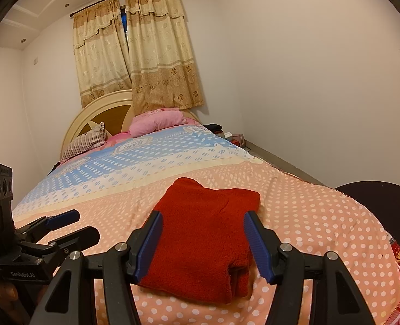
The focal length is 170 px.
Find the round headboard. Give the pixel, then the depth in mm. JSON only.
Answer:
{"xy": [100, 113], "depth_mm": 1728}

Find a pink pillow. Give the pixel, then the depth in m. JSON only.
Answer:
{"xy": [156, 121], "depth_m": 1.484}

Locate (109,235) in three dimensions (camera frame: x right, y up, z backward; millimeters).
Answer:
(-220, -175, -341)

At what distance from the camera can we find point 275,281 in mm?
58

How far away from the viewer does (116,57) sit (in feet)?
5.133

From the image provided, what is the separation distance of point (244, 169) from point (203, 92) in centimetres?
167.8

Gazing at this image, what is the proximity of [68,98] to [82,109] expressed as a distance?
0.299 metres

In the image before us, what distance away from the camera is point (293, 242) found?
225 millimetres

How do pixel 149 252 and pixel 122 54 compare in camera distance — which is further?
pixel 122 54

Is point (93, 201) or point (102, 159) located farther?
point (102, 159)

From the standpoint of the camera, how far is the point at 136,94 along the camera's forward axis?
1.742m

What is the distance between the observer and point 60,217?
0.584ft

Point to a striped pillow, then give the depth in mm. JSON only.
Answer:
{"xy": [85, 143], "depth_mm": 1554}

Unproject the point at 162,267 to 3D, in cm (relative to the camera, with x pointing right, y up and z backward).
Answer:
(-5.5, -15.1, -20.7)

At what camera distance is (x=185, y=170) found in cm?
62.1

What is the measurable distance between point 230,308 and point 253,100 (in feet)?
6.251

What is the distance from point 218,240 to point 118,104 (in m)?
1.985

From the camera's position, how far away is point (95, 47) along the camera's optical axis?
1418mm

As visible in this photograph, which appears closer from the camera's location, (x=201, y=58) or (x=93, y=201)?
(x=93, y=201)

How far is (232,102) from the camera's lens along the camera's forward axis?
2095 mm
